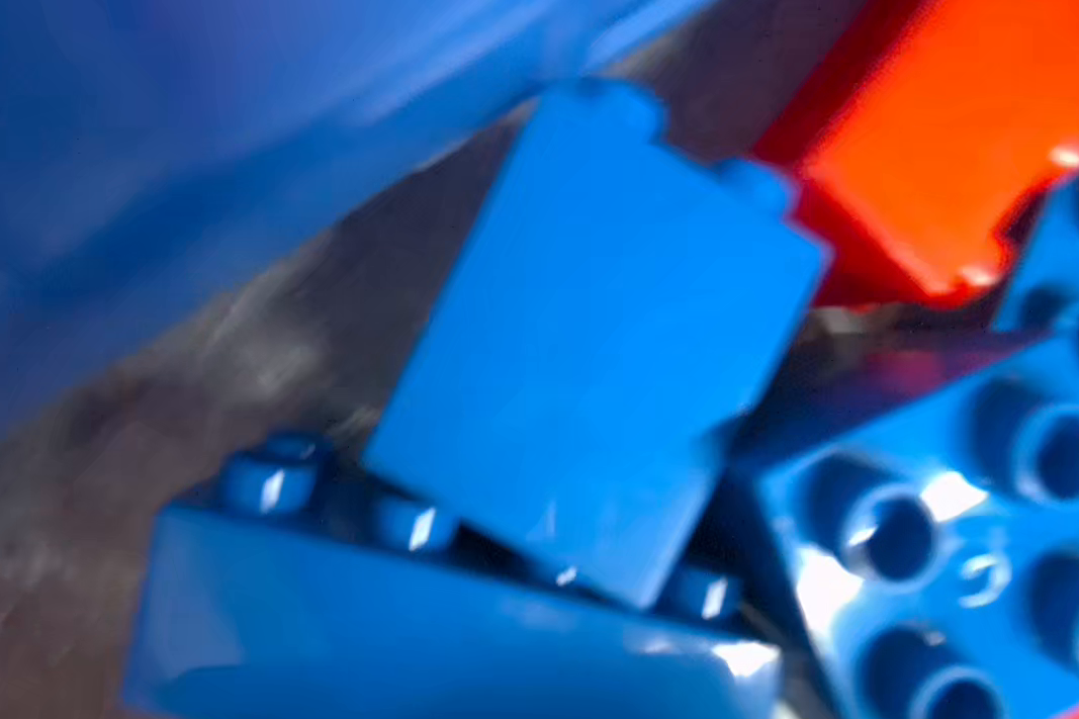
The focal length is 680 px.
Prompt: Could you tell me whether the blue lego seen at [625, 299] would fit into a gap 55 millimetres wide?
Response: yes

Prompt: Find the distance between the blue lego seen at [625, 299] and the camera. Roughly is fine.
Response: 7 centimetres

